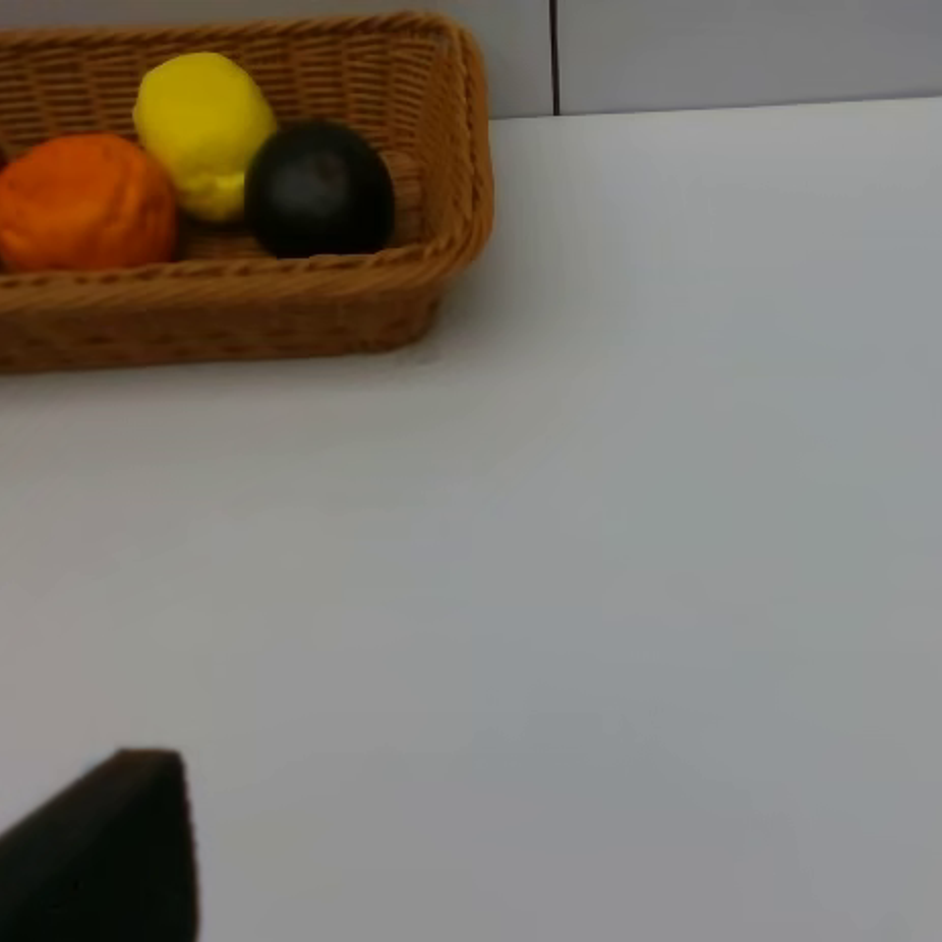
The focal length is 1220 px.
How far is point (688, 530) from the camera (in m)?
0.465
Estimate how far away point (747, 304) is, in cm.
55.4
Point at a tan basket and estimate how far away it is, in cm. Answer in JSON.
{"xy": [214, 322], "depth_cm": 49.7}
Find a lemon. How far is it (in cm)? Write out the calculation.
Position in the image: (202, 129)
Edge pixels: (166, 62), (243, 184)
Size in the image = √((243 − 166)² + (184 − 62)²) = 144 px
Actual size ≈ 6.5 cm
Depth = focal length × actual size ÷ size in the image = 1220 × 6.5 ÷ 144 = 55.1 cm
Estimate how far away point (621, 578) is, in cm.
45.0
